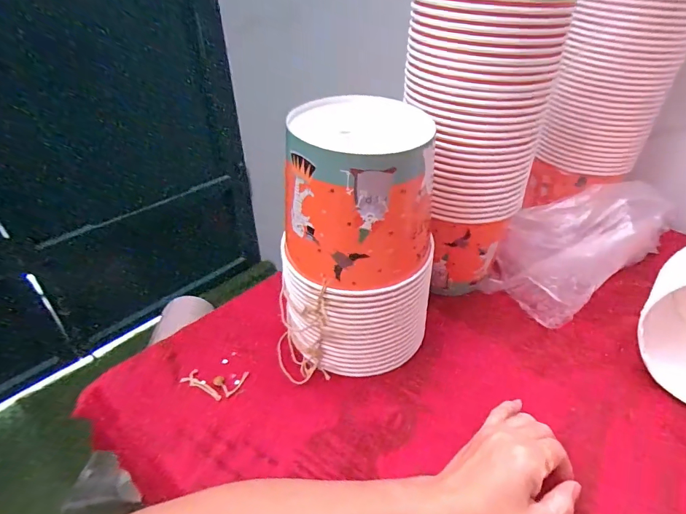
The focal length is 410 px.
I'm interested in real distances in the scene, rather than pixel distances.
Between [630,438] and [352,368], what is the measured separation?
29.5 centimetres

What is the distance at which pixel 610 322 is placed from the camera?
0.507 m

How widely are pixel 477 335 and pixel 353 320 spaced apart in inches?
6.96

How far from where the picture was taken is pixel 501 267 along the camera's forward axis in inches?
23.34

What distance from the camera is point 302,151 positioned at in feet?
1.094

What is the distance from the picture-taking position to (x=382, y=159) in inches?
12.87

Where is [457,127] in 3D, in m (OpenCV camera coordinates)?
(0.126, -0.142, 0.435)

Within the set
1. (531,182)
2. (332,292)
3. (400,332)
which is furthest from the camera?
(531,182)

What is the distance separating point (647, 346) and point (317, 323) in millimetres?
366

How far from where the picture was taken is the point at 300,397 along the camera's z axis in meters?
0.444

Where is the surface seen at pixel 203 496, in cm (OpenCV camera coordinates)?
(-10.4, 18.2, 32.2)

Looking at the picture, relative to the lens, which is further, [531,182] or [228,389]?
[531,182]

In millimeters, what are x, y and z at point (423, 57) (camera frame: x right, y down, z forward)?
(91, -221, 443)

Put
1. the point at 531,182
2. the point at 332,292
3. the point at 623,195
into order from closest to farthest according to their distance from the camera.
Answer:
the point at 332,292, the point at 623,195, the point at 531,182

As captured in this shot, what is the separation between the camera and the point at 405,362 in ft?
1.555

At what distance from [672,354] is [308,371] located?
1.310 ft

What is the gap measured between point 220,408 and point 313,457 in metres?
0.112

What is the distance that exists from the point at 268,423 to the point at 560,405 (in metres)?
0.306

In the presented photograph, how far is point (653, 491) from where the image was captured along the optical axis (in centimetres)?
34.9

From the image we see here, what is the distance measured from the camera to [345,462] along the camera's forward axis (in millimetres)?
383

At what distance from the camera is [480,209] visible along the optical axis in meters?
0.488

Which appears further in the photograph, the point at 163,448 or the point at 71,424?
the point at 163,448
